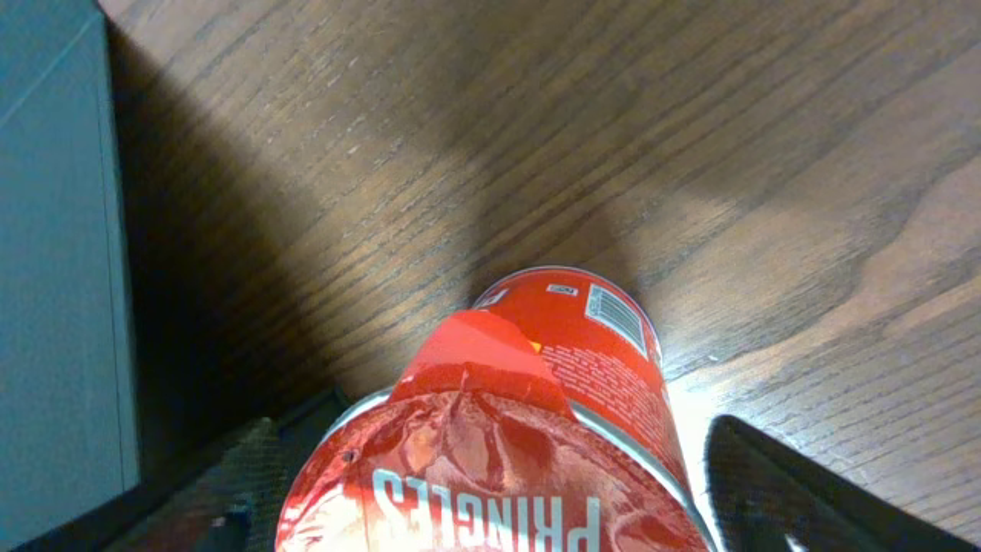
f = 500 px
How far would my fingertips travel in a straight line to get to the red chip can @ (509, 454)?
0.029 meters.
